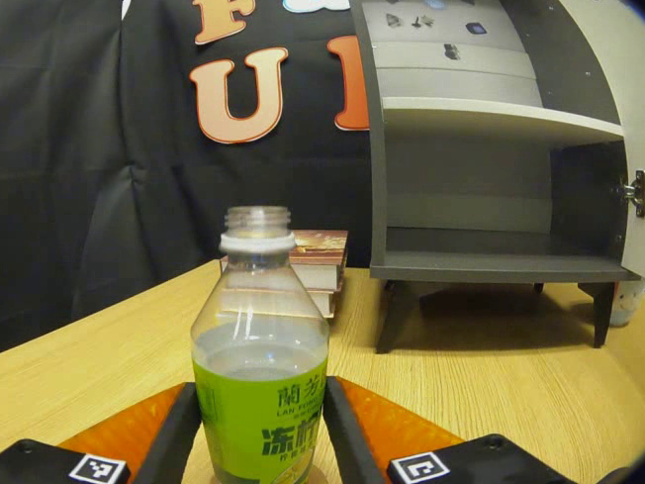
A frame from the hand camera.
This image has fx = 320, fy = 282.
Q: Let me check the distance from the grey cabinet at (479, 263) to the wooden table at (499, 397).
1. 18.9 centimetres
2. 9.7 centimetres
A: 1
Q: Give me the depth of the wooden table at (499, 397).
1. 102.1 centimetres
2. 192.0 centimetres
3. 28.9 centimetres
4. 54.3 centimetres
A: 3
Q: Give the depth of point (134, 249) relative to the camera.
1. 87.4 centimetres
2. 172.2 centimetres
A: 1
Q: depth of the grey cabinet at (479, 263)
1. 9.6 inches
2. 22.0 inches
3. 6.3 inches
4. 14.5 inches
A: 4
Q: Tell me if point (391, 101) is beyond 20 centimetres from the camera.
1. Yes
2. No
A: 1
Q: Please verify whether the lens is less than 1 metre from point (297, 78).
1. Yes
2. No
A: 1
